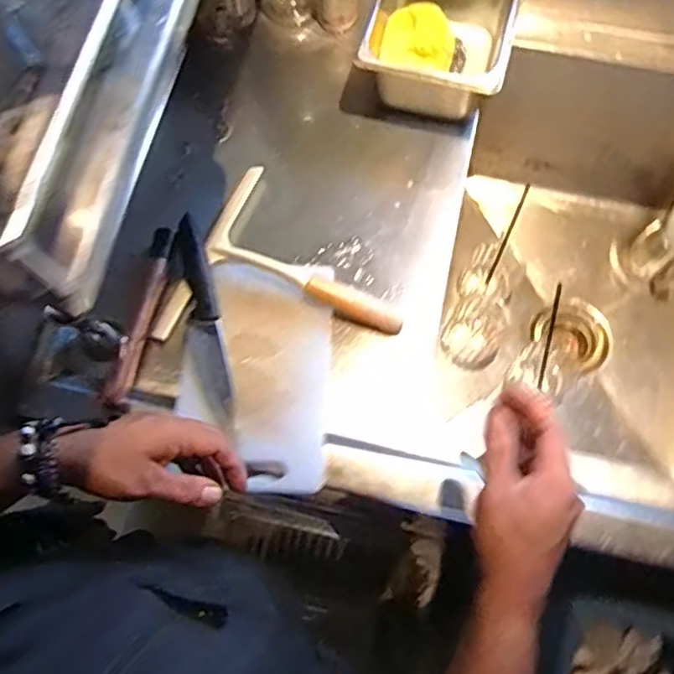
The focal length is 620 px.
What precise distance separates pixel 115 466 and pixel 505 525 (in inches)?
11.02

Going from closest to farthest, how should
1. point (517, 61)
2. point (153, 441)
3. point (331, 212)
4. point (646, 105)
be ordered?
point (153, 441)
point (331, 212)
point (517, 61)
point (646, 105)

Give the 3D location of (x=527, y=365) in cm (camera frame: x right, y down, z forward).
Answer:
(27.4, 4.0, 89.2)

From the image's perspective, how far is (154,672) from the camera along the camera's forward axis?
14.02 inches

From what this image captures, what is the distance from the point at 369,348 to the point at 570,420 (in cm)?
41.7

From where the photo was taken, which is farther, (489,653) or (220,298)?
(220,298)

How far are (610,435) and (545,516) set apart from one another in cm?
51.0

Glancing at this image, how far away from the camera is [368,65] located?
0.657 metres

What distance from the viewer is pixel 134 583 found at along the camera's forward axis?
43.4cm

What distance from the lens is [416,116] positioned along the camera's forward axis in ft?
2.461

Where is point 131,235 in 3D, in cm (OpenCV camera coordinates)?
(-22.7, -11.2, 68.5)

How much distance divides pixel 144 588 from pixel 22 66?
1.095ft

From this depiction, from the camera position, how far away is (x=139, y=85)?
28.7 centimetres

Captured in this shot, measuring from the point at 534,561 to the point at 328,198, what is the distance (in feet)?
1.496

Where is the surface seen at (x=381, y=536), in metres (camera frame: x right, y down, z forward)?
(0.095, 0.420, 1.313)

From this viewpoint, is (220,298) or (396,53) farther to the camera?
(396,53)

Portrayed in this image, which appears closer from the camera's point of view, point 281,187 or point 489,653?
point 489,653

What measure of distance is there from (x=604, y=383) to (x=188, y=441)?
0.685 meters

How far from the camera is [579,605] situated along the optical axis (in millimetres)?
689

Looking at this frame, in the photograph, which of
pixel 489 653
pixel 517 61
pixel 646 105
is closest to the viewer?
pixel 489 653

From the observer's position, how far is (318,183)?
2.395 ft

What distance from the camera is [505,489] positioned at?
1.439 feet

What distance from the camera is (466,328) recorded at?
935 millimetres
